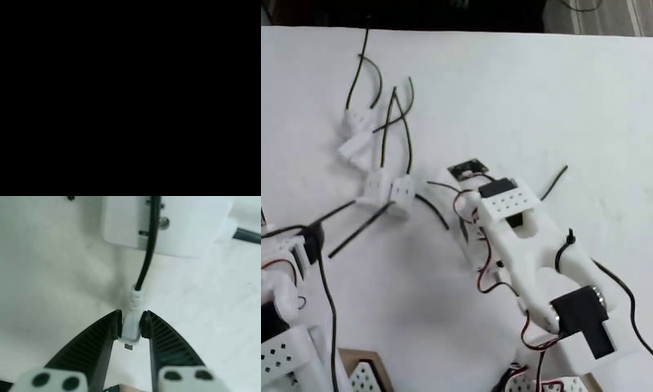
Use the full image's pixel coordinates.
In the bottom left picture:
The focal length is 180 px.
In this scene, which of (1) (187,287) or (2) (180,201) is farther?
(1) (187,287)

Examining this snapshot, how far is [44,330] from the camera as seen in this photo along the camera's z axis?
0.14m

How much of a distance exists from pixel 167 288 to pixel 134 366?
0.293ft

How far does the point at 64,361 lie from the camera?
0.278ft

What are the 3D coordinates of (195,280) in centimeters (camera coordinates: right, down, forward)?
(3.7, -0.8, 11.4)

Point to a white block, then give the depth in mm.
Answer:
(179,224), 74 mm

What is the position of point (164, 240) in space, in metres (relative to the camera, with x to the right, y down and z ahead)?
(0.012, -0.023, 0.078)

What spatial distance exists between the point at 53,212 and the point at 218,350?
0.501 ft

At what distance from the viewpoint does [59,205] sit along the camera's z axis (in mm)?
90

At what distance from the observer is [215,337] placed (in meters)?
0.14

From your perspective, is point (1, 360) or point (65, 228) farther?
point (1, 360)

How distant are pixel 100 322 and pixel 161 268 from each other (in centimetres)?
4.9

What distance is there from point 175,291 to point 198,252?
4.1 centimetres

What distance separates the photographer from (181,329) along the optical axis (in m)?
0.14

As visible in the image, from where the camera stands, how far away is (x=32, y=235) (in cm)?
9.9

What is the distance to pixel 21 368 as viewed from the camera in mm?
175

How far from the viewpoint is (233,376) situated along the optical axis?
174mm

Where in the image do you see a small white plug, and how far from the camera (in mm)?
[131, 325], 122 mm

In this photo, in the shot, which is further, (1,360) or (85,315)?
(1,360)
